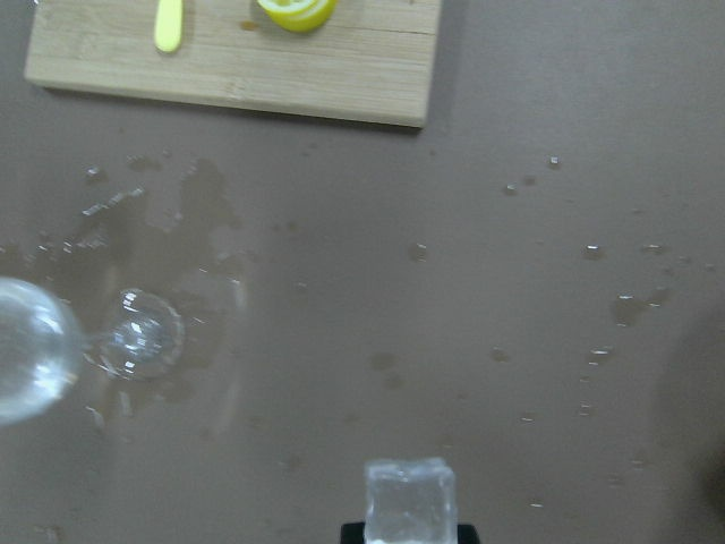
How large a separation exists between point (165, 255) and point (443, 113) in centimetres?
24.3

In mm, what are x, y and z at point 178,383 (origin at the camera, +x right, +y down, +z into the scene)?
(-145, 88, 409)

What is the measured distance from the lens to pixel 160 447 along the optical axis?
40.8 cm

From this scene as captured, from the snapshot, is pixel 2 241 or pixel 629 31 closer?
pixel 629 31

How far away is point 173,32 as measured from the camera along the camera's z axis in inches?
15.83

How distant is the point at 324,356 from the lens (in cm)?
39.3

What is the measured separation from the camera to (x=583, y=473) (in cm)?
36.1

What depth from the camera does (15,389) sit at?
0.850 ft

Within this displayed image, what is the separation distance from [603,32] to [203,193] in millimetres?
323

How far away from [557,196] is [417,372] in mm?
162

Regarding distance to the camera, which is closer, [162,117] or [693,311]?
[693,311]

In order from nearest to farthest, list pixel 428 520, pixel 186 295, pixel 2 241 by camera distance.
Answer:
1. pixel 428 520
2. pixel 186 295
3. pixel 2 241

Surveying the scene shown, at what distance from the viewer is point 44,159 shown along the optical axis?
439 mm

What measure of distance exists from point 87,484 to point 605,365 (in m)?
0.40

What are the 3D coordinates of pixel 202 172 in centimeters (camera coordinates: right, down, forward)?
(-12.9, -7.8, 41.8)

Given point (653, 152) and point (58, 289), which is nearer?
point (653, 152)

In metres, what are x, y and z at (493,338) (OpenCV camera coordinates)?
(0.093, 0.049, 0.376)

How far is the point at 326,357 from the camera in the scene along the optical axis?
1.289ft

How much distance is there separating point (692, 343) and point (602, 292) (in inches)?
2.67

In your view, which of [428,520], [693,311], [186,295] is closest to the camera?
[428,520]

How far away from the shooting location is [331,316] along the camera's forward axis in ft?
1.29

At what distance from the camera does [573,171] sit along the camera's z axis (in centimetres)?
37.6
